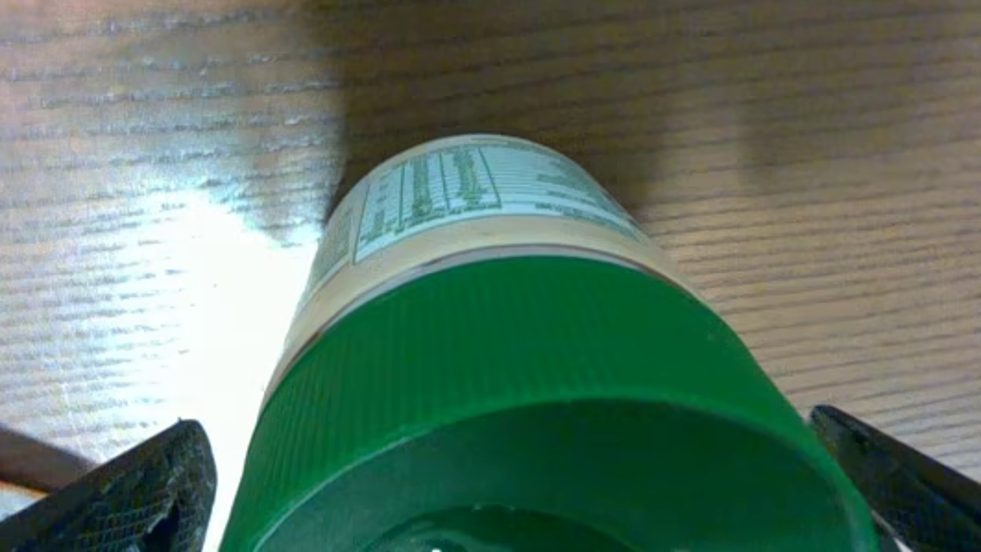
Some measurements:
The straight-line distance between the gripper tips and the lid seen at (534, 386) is 2 inches.
